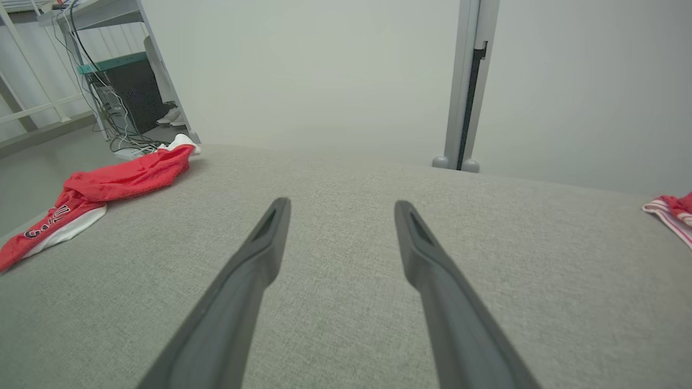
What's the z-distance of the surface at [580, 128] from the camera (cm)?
The camera sees the surface at [580, 128] at a depth of 50.9cm.
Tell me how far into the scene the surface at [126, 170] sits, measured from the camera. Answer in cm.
The camera is separated from the surface at [126, 170] by 41.5cm.
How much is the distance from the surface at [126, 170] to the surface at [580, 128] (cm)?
The estimated distance from the surface at [580, 128] to the surface at [126, 170] is 83.1cm.
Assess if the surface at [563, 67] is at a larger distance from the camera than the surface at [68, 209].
Yes
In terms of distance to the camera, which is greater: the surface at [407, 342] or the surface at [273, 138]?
Looking at the surface at [407, 342] and the surface at [273, 138], the one further back is the surface at [273, 138].
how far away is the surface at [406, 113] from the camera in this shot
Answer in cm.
In this image, the depth of the surface at [406, 113] is roughly 64.8cm.
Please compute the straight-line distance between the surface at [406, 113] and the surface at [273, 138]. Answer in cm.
From the surface at [406, 113] to the surface at [273, 138] it is 46.6cm.
